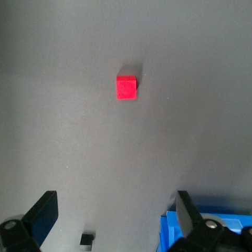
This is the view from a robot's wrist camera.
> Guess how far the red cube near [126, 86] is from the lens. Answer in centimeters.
Roughly 36.9cm from the viewpoint.
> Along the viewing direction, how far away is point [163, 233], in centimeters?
Maybe 53.7cm.
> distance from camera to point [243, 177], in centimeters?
52.2cm from the camera.
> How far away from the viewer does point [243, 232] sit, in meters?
Its depth is about 0.096m.
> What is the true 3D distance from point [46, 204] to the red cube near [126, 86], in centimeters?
Somewhere around 27.3cm.
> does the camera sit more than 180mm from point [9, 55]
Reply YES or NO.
YES
